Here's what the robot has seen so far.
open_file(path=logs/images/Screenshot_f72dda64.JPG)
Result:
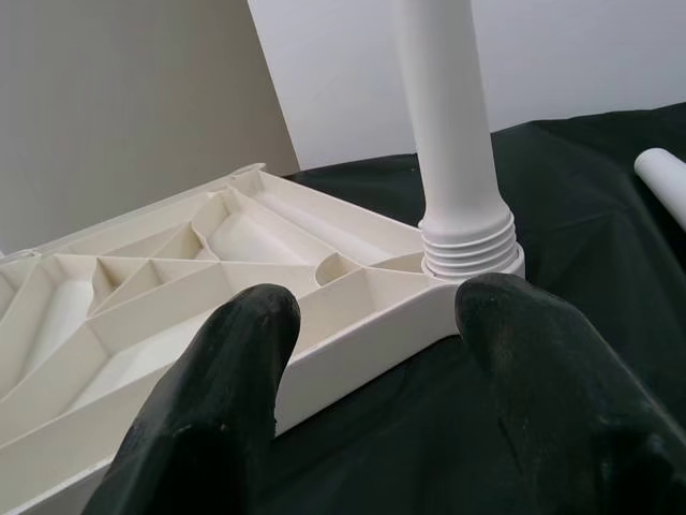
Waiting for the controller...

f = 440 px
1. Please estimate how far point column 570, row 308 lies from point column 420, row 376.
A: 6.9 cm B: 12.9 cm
B
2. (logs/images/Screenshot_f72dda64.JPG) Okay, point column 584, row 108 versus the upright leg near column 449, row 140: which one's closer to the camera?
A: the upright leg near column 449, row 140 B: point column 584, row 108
A
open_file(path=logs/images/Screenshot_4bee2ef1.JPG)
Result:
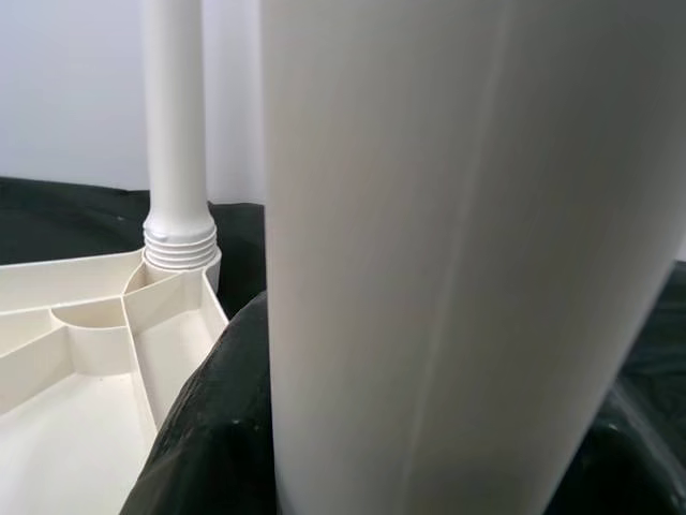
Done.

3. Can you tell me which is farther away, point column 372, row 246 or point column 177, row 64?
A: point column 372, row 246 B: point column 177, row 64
B
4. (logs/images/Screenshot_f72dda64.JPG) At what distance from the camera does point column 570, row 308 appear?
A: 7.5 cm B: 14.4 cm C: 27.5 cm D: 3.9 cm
A
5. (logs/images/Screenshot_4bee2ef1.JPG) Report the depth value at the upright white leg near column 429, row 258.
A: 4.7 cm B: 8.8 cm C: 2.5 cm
A
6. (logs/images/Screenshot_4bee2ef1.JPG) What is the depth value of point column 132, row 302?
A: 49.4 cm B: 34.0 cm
B
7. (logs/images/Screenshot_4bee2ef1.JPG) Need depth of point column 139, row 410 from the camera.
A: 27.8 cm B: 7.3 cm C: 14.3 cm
A
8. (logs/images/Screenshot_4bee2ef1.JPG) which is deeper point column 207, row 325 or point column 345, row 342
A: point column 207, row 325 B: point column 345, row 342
A
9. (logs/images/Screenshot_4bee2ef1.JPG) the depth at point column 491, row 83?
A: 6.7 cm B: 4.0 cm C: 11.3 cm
B
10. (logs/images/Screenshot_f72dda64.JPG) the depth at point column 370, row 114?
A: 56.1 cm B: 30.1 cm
A
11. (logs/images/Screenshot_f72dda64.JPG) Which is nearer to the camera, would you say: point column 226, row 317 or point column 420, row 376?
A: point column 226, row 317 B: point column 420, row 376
A
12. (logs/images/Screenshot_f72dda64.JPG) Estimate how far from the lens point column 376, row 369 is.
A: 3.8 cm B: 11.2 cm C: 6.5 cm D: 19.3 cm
D
